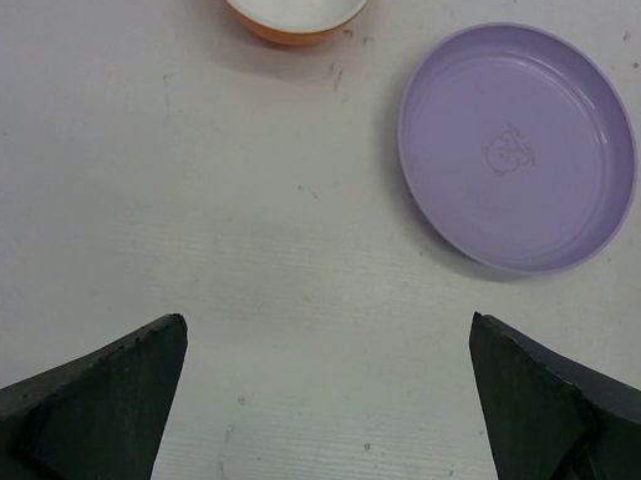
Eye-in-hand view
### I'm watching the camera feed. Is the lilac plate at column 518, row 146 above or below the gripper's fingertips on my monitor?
Above

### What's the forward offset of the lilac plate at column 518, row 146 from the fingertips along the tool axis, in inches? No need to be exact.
10 inches

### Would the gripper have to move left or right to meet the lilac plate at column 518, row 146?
Right

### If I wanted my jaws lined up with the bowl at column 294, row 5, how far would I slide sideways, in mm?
Left 32 millimeters

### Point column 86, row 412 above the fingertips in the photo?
No

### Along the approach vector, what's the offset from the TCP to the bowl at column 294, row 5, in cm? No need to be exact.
31 centimeters

